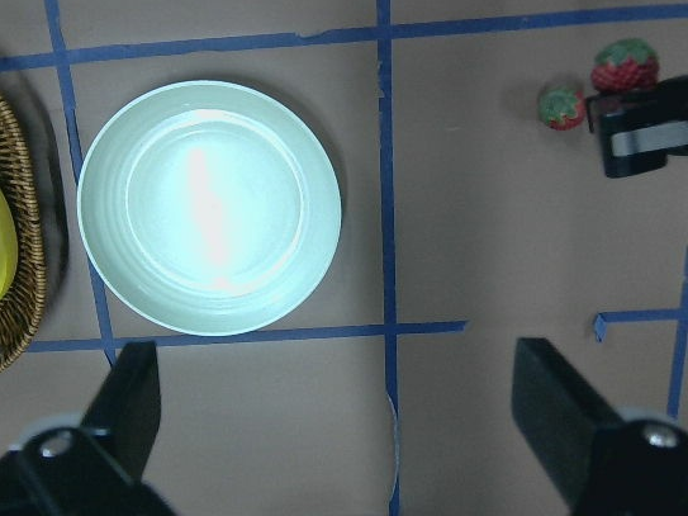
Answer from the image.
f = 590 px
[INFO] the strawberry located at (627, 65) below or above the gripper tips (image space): above
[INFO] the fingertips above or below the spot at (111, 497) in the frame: above
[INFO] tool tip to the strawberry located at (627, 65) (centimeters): 23.4
